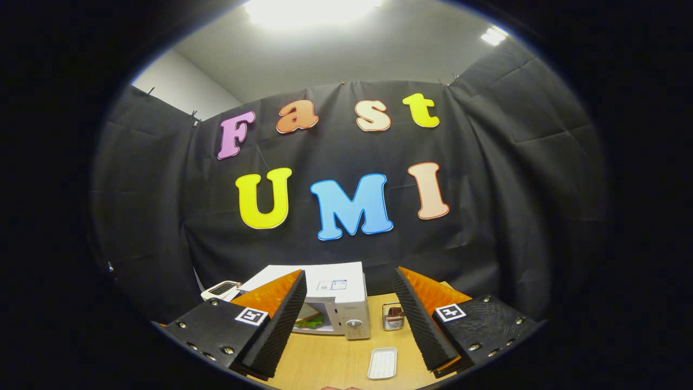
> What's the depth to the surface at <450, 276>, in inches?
26.8
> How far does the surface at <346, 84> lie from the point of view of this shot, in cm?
84.6
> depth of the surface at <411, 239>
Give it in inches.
29.0
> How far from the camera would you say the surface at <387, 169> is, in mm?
781
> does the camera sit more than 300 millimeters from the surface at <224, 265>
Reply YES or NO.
YES.
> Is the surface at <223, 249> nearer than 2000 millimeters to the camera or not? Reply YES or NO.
YES.
